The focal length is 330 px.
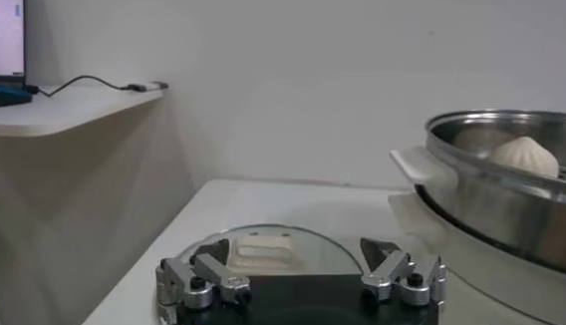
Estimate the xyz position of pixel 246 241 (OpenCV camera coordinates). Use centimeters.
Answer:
(-4.9, 10.6, 43.9)

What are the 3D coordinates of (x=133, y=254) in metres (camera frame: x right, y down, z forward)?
(-0.432, 0.265, 0.928)

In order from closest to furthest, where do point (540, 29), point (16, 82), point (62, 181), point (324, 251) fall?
point (324, 251) → point (540, 29) → point (16, 82) → point (62, 181)

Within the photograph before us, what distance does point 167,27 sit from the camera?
716mm

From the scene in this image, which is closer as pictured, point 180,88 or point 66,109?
point 66,109

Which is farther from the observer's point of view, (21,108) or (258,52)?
(258,52)

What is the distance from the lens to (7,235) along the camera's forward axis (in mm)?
987

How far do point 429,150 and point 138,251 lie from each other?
84.4 centimetres

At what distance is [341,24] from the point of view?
0.656 meters

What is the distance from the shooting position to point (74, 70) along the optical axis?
0.783 meters

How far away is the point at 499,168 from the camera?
0.901 feet

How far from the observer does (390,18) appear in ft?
2.097

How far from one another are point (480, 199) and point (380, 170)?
1.466ft

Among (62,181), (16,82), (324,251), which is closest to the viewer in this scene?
(324,251)

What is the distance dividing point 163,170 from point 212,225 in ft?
0.989

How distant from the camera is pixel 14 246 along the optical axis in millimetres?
998

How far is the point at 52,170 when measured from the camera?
88.0 centimetres

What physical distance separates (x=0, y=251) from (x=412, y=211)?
1.251m

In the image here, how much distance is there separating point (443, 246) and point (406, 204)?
6.3 cm

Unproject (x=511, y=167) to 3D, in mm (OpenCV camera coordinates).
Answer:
(187, 5, 270)

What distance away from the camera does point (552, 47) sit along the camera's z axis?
61.0cm

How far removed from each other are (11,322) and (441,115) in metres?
1.489

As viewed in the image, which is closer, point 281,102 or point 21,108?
point 21,108
